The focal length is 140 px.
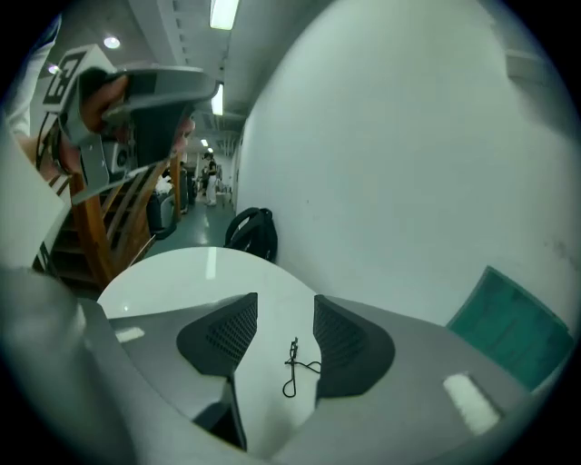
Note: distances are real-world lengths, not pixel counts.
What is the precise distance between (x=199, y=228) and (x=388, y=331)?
2665 millimetres

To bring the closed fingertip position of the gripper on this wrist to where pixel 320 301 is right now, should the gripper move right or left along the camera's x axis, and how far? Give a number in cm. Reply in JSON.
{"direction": "right", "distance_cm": 3.1}

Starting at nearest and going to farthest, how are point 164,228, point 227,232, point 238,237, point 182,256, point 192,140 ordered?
1. point 182,256
2. point 238,237
3. point 227,232
4. point 164,228
5. point 192,140

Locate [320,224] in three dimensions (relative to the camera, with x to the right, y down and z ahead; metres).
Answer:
(0.093, -0.012, 0.408)

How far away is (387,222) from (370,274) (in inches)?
4.44

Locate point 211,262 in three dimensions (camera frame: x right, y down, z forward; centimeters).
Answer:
(-25.0, 11.1, 40.4)

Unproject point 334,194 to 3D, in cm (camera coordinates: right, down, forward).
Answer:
(12.1, -9.1, 35.1)

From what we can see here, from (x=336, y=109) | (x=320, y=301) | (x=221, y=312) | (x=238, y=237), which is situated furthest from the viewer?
(x=238, y=237)

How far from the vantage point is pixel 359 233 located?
0.931 ft

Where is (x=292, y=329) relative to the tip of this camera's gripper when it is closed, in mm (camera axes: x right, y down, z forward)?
(14, 158, 144)

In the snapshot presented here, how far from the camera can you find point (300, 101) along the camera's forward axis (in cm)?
48.7

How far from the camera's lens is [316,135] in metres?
0.406

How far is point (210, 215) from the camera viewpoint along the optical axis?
280.6 centimetres

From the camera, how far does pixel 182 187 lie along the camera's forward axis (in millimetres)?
2458

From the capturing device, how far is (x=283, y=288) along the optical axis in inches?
14.22

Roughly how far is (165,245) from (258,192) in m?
1.588

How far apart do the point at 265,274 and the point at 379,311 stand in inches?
14.57

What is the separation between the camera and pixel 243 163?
6.684 feet

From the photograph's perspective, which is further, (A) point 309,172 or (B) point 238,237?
(B) point 238,237

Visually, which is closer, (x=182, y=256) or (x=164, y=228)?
(x=182, y=256)

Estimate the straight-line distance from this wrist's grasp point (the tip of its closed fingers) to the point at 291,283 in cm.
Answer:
29.7

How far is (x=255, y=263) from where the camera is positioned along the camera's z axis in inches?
17.47

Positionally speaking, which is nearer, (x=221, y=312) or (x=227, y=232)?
(x=221, y=312)

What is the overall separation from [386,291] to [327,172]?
33.0 cm

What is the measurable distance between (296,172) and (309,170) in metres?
0.094

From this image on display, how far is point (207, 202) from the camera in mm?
3377

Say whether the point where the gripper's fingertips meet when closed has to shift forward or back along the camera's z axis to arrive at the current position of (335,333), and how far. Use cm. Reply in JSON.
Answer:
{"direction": "back", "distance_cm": 3.0}
